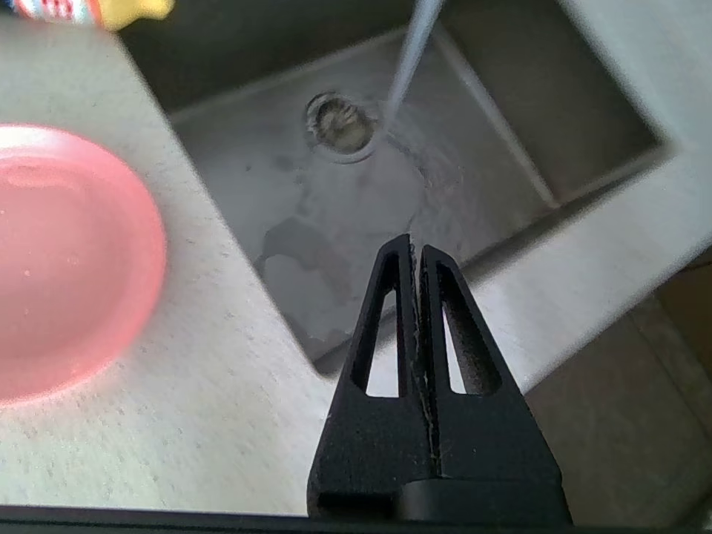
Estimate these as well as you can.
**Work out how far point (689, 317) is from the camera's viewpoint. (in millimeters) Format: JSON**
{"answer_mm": 1424}

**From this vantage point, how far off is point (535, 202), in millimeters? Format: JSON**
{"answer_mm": 749}

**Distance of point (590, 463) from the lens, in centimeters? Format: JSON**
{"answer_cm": 129.4}

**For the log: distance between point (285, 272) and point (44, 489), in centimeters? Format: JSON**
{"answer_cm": 35.4}

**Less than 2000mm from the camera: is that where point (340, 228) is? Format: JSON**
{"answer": true}

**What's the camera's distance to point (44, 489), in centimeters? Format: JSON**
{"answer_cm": 31.9}

